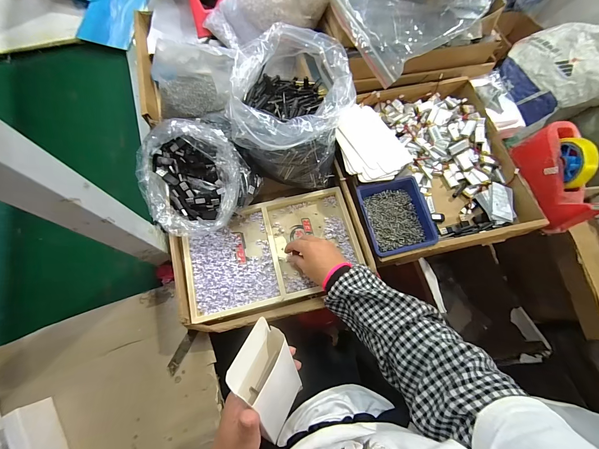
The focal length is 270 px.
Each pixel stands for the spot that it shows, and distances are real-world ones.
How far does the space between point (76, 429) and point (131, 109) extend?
25.58 inches

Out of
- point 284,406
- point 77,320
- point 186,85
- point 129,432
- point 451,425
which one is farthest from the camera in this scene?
point 186,85

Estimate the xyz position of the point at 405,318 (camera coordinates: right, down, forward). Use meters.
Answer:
(0.133, 0.118, 0.337)

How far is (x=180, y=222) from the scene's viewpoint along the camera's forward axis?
47.2 cm

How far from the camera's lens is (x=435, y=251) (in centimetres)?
49.7

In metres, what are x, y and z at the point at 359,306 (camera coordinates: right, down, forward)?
(0.084, 0.114, 0.373)

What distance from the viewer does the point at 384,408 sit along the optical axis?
14.26 inches

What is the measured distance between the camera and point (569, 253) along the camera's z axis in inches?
26.09

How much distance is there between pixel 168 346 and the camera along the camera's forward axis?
0.476 metres

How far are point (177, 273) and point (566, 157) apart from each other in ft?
2.484

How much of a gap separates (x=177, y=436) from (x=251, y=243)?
0.336 m

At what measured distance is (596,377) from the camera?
2.368 feet

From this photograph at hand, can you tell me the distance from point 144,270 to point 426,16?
0.722 metres

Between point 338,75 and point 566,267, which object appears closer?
point 338,75

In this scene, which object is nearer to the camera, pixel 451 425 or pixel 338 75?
pixel 451 425

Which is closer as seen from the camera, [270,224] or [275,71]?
[270,224]

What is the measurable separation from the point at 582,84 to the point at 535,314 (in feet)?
2.810

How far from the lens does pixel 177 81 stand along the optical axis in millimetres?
557

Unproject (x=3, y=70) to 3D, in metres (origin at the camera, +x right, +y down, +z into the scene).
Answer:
(-0.724, -0.376, 0.656)

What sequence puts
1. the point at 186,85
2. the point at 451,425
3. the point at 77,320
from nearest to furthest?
the point at 451,425 → the point at 77,320 → the point at 186,85

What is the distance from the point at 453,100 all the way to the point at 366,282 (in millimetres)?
498

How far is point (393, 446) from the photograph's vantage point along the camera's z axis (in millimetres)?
220

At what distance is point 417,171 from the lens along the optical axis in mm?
570
